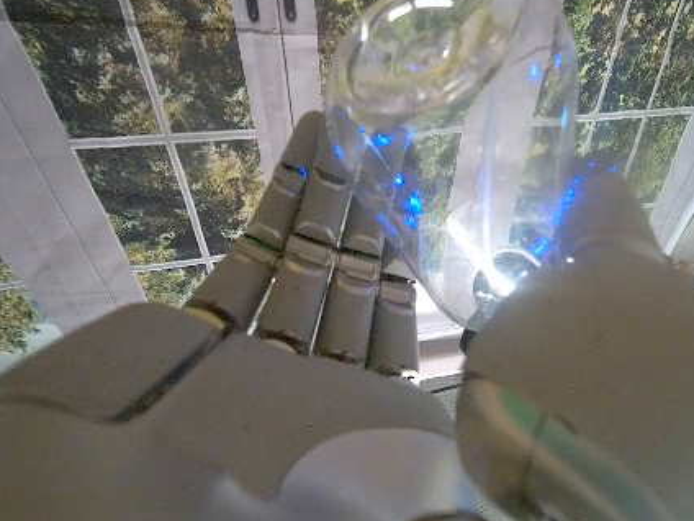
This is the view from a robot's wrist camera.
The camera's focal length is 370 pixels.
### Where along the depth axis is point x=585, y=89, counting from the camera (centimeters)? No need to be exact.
60 cm

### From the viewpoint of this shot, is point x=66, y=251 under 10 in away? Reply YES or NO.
NO

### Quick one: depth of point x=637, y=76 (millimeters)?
606 mm

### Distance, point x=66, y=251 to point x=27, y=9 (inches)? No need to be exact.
12 in

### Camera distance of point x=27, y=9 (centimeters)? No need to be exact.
46 cm

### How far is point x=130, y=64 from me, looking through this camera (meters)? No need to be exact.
0.50 m

